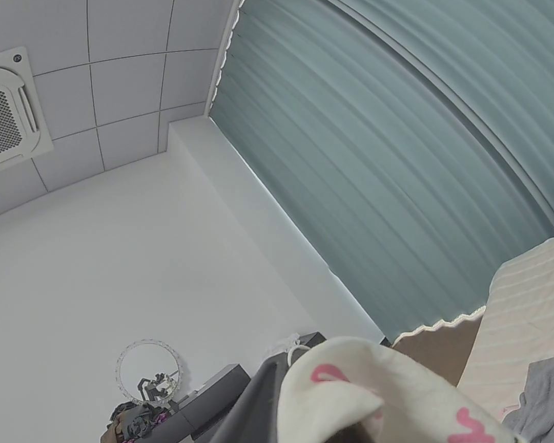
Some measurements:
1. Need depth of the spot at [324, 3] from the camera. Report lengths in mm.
From where the picture was taken, the spot at [324, 3] is about 1331 millimeters away.
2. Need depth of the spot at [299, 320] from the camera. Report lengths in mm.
From where the picture was taken, the spot at [299, 320] is about 2136 millimeters away.
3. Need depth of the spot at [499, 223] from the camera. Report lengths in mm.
From where the picture was taken, the spot at [499, 223] is about 1163 millimeters away.
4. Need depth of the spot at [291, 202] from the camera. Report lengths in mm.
From where the picture was taken, the spot at [291, 202] is about 2321 millimeters away.
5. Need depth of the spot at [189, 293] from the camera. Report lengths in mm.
From where the picture was taken, the spot at [189, 293] is about 2125 millimeters away.
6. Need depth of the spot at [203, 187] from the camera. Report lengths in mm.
From where the picture was taken, the spot at [203, 187] is about 2421 millimeters away.
